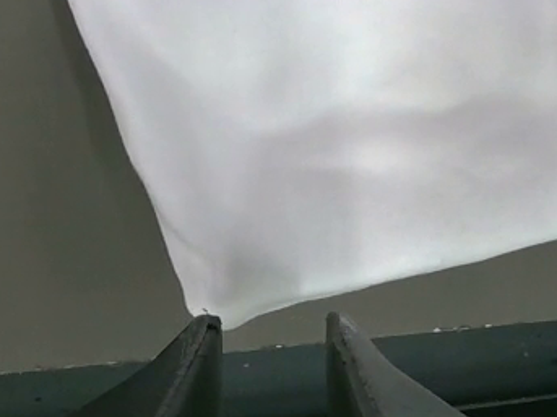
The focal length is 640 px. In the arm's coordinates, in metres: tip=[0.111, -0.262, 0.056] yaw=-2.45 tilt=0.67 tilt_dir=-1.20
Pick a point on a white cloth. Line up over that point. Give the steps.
White cloth: at (382, 67)
Where the gripper would land: (250, 297)
Error right in the picture: about 0.045 m
Error up in the picture: about 0.060 m
Picture right, in the arm's axes = (cos(yaw), sin(yaw)) = (cos(-2.45), sin(-2.45)) = (-0.770, -0.638)
Picture up, in the arm's axes = (-sin(yaw), cos(yaw)) = (0.638, -0.770)
Move = error right * picture right + error up * picture up = 0.045 * (-0.770, -0.638) + 0.060 * (0.638, -0.770) = (0.004, -0.075) m
Target = tip + move = (0.111, -0.262) + (0.004, -0.075) = (0.115, -0.337) m
Distance to move = sqrt(0.004^2 + (-0.075)^2) = 0.075 m
Lined up to begin with (within 0.02 m)? 0.075 >= 0.02, so no
